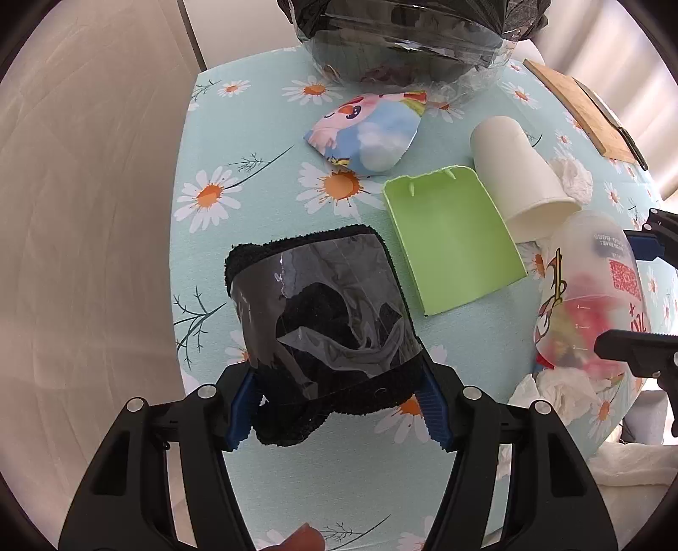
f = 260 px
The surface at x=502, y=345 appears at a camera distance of 15 centimetres.
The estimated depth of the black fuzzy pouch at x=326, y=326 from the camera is 8 centimetres.
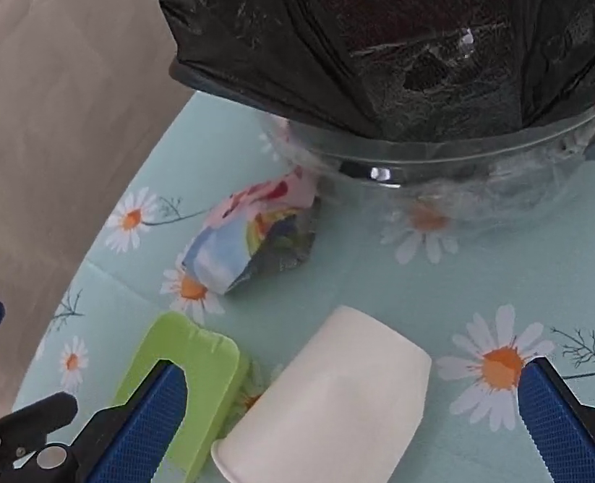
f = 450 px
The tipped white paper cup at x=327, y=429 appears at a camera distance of 17 centimetres.
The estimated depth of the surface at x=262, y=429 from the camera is 17 centimetres.
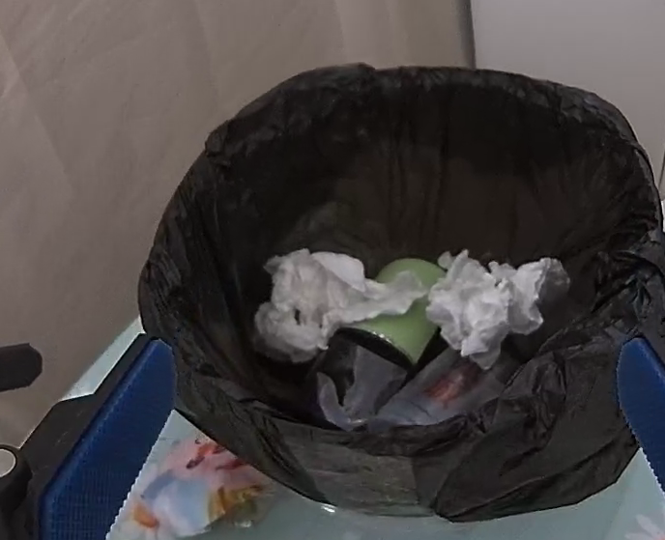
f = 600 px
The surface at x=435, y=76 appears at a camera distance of 34 centimetres.
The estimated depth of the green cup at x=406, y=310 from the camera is 35 centimetres.
